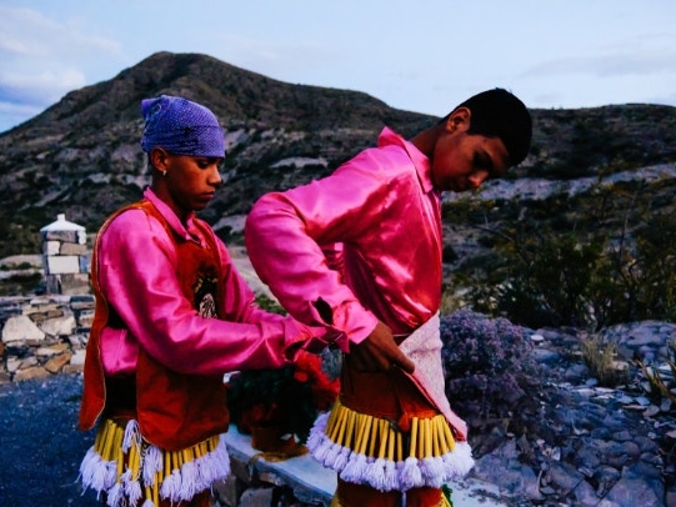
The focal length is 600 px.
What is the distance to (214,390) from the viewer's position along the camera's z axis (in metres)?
1.78

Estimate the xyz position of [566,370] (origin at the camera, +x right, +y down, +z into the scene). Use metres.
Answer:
(1.79, 0.91, 4.63)

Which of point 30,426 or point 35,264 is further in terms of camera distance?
point 35,264

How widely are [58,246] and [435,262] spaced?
8.66m

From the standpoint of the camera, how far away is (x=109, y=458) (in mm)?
1721

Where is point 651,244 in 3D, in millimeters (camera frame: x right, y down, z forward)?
(3780, -113, 7136)

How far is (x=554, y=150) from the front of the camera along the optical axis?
34076mm

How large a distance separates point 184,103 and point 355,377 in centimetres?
91

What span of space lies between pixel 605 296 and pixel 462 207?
2.14m

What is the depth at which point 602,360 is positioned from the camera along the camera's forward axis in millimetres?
4357

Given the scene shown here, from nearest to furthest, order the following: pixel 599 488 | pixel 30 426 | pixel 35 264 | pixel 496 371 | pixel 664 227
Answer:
1. pixel 599 488
2. pixel 496 371
3. pixel 30 426
4. pixel 664 227
5. pixel 35 264

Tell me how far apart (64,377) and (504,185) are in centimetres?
2441

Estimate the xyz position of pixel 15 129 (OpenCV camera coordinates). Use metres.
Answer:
(-35.39, -13.65, 65.85)

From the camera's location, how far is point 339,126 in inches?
2103

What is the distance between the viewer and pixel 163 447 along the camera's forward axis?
1665 millimetres

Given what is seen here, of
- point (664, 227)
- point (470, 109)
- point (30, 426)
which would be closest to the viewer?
point (470, 109)

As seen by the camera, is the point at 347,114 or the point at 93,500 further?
the point at 347,114

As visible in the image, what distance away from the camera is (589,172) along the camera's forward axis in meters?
28.7

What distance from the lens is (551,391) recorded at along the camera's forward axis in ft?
12.8

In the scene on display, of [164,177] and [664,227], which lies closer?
[164,177]

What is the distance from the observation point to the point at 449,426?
157 centimetres

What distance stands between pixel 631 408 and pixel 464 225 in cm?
1807

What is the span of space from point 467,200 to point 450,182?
21.6ft
